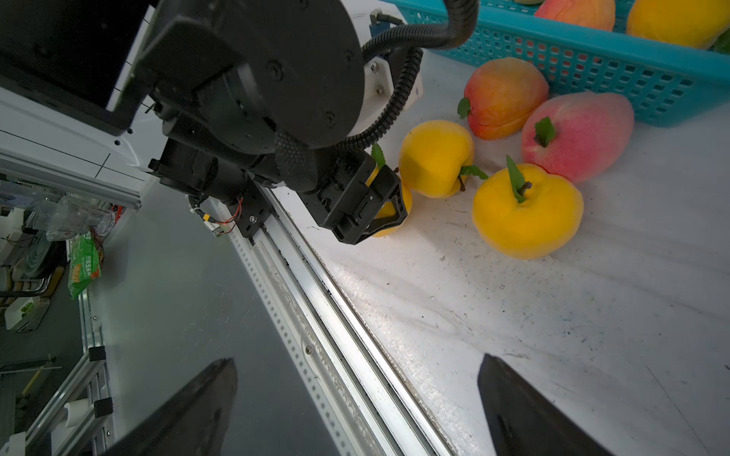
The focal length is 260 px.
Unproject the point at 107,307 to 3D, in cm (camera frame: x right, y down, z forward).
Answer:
(-56.8, 17.0, 58.2)

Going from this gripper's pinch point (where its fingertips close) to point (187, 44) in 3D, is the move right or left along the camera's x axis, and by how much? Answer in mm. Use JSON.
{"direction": "left", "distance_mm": 55}

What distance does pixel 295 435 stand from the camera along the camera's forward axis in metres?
0.31

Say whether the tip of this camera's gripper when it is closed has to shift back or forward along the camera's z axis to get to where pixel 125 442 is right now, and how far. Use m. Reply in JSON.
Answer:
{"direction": "back", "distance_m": 0.034}

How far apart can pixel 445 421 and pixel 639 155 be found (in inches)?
11.54

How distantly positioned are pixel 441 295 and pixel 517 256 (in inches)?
3.42

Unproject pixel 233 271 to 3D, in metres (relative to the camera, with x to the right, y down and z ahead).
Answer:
(-0.205, 0.068, 0.428)

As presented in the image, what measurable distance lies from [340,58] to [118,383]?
26.91 inches

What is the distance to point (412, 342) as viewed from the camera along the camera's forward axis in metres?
0.28

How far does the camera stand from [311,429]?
0.30 metres

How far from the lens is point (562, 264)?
23.8 cm

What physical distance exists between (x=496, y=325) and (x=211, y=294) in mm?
427

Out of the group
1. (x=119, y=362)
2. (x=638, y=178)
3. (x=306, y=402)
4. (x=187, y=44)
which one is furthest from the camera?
(x=119, y=362)

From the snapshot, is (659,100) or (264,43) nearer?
(264,43)

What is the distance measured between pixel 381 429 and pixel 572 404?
0.17 metres

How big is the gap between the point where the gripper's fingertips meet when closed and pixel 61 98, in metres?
0.17

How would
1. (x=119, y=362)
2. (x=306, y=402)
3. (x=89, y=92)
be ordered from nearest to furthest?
1. (x=89, y=92)
2. (x=306, y=402)
3. (x=119, y=362)

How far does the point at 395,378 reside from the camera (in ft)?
0.91

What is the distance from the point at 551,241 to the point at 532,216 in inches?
0.91

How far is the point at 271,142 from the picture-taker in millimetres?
111

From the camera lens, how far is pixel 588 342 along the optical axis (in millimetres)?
217

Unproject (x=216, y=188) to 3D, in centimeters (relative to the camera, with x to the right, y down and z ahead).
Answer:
(-21.9, -5.9, 40.4)

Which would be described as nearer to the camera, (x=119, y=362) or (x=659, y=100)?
(x=659, y=100)

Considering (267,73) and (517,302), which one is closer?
(267,73)

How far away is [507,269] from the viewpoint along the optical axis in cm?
25.6

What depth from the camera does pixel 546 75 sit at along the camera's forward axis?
0.25 metres

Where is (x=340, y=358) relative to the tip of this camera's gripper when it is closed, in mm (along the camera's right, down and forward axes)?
(-19, 97, 214)
